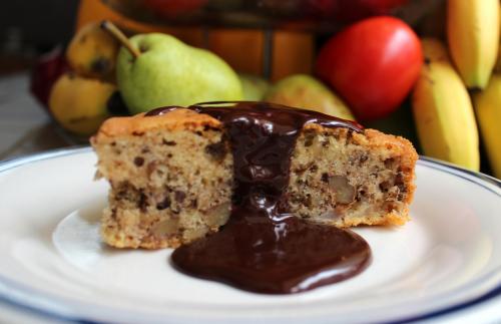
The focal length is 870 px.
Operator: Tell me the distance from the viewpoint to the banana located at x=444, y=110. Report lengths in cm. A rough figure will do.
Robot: About 46 cm.
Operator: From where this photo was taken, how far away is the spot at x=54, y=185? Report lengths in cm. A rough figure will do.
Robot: About 40 cm.
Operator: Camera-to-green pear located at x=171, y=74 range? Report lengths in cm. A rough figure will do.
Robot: About 46 cm.
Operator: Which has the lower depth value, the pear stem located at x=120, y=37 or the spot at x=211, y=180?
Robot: The spot at x=211, y=180.
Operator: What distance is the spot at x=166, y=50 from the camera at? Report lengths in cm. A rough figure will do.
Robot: About 47 cm.
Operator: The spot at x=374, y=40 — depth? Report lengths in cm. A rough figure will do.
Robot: About 47 cm.
